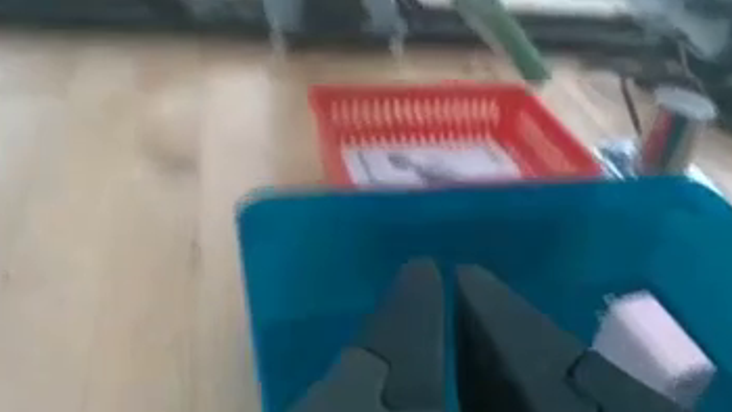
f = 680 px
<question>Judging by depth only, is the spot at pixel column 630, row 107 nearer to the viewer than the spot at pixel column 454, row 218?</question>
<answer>No.</answer>
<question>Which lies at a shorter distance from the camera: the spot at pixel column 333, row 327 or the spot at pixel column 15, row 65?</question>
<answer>The spot at pixel column 333, row 327.</answer>
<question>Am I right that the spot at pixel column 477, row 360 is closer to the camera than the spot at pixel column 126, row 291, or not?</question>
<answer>Yes.</answer>
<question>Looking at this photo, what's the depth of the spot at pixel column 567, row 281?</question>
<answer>38.3 centimeters.</answer>
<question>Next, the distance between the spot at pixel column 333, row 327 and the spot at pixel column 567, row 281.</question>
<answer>14.0 centimeters.</answer>
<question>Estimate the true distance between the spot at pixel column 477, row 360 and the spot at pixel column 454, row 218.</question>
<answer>25.6 centimeters.</answer>
